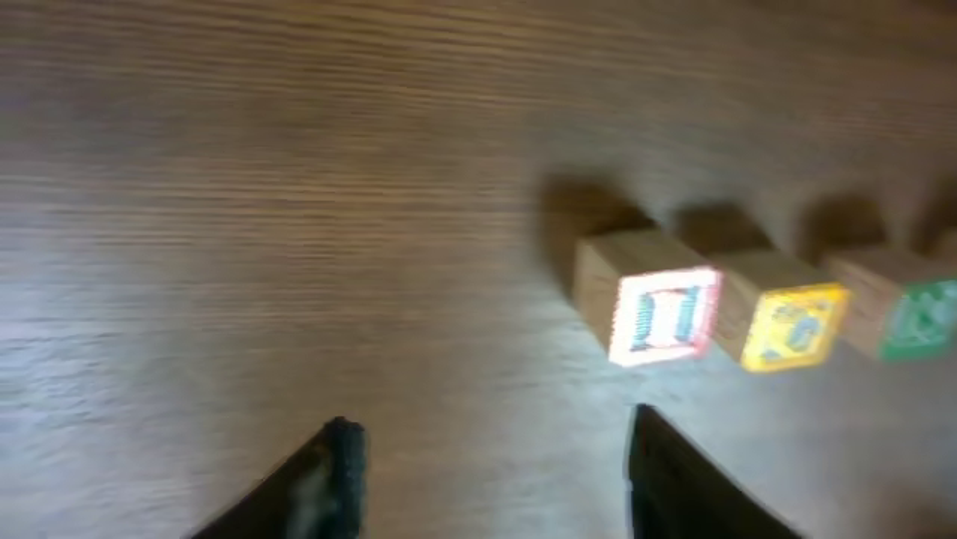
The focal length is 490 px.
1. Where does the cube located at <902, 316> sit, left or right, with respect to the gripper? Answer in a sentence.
Horizontally, the cube located at <902, 316> is offset from the gripper to the right.
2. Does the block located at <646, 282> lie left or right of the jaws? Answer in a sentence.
Aligning the TCP with the block located at <646, 282> requires a shift to the right.
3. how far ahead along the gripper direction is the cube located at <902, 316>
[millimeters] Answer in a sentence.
Ignoring sideways offset, the cube located at <902, 316> is ahead of the fingertips along the gripper's axis by 70 millimeters.
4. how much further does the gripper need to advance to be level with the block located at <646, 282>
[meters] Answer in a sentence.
To be level with the block located at <646, 282>, the gripper must still advance 0.051 meters.
